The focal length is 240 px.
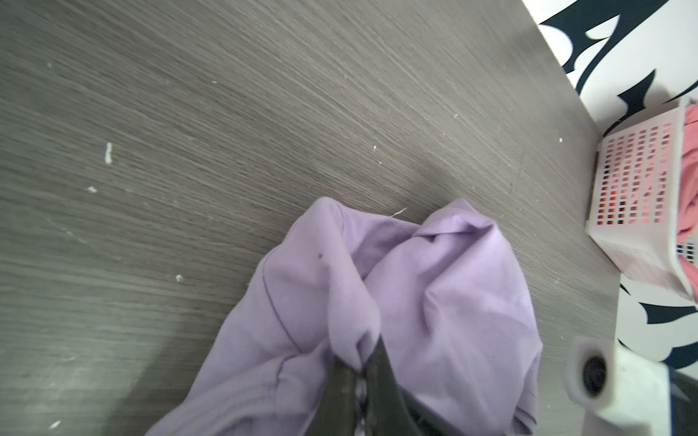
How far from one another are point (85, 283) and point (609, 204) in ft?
2.113

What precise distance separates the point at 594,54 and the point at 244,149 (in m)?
0.567

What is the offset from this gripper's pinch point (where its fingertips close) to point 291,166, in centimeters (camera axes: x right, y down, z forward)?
(-4.4, -7.8, 7.4)

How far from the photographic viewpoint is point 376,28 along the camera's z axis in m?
0.205

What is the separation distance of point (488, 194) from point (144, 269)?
313 mm

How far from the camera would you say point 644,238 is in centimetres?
36.5

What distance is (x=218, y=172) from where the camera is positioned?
5.70 inches

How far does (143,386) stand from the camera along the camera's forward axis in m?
0.127

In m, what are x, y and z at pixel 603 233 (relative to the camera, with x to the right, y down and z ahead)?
(0.423, 0.039, 0.418)

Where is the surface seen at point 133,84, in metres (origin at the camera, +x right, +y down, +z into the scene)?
(-0.116, -0.060, 0.125)

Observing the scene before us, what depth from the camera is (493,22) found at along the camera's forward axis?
296mm

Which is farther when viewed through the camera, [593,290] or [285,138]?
[593,290]

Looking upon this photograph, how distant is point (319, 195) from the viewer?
0.178 m

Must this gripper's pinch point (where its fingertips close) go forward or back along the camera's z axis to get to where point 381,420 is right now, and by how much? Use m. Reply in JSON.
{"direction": "back", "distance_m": 0.037}

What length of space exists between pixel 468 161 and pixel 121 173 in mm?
283

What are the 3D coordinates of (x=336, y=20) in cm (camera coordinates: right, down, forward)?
(-1.6, -13.5, 18.5)

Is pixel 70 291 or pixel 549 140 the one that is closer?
pixel 70 291

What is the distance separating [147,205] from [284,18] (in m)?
0.139

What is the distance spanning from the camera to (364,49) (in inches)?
7.81

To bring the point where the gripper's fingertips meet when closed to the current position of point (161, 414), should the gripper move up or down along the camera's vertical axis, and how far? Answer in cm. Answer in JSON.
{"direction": "down", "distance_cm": 5.2}

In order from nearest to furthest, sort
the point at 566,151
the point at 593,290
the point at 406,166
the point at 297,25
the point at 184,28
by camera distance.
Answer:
the point at 184,28, the point at 297,25, the point at 406,166, the point at 566,151, the point at 593,290

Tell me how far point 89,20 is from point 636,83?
702 mm

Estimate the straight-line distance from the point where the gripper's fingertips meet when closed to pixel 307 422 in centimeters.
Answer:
4.0

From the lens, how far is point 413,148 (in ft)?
0.741

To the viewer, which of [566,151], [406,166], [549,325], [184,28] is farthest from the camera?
[566,151]

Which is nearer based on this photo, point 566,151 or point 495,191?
point 495,191

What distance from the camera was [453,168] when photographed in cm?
25.4
